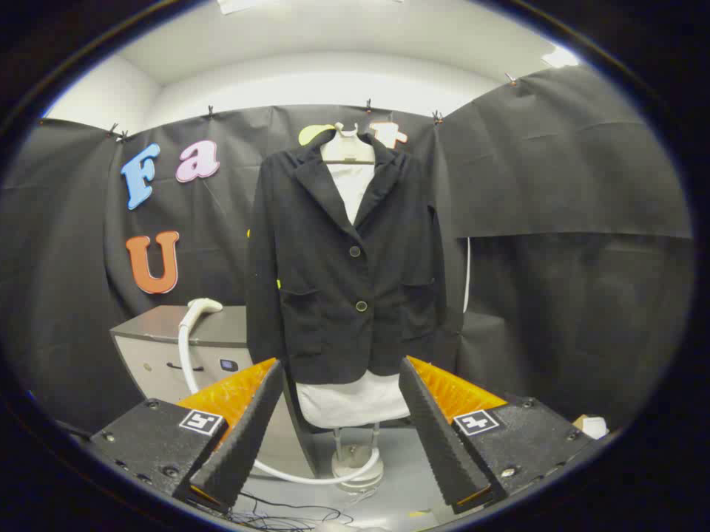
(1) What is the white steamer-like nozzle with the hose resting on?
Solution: It is resting on top of the grey cabinet.
(2) So how far away from us is the grey cabinet at <171, 349> in this picture? (Unit: m) Tell me briefly.
Solution: It's 0.401 m away.
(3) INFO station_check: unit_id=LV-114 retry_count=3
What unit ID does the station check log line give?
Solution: The log line gives the unit ID as LV-114.
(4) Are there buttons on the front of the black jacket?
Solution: Yes, there are buttons on the front of the jacket.
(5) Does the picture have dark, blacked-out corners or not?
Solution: Yes, the corners are black because of the round, fisheye-style view.
